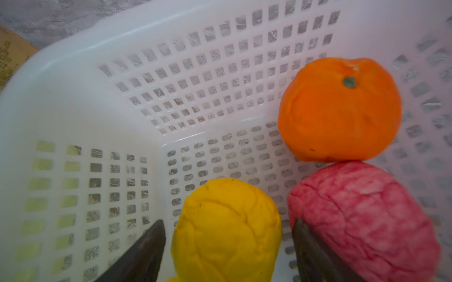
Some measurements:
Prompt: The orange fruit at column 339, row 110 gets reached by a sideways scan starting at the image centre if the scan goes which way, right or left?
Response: right

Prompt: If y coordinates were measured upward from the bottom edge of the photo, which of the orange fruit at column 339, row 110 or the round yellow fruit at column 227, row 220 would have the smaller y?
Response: the round yellow fruit

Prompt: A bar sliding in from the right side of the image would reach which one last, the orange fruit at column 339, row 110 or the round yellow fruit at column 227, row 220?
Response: the round yellow fruit

